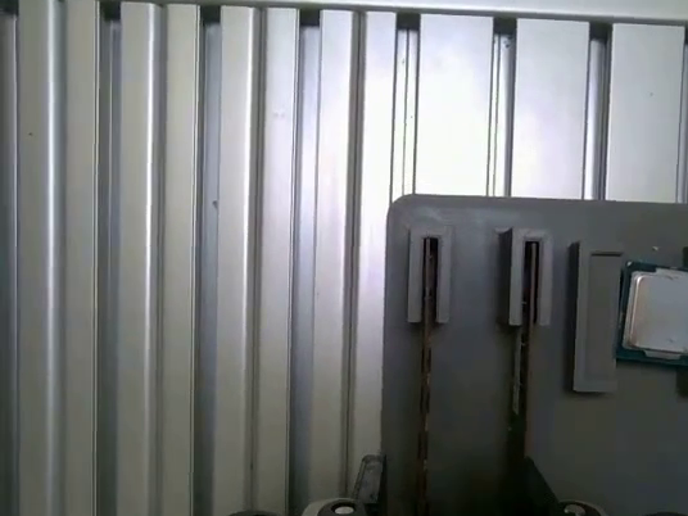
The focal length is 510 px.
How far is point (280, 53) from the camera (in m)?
0.201
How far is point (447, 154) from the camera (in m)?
0.203
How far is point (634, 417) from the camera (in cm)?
20.3
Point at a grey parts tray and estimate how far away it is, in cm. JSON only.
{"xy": [634, 439], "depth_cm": 20.3}
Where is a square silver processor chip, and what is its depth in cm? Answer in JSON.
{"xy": [669, 311], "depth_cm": 18.9}
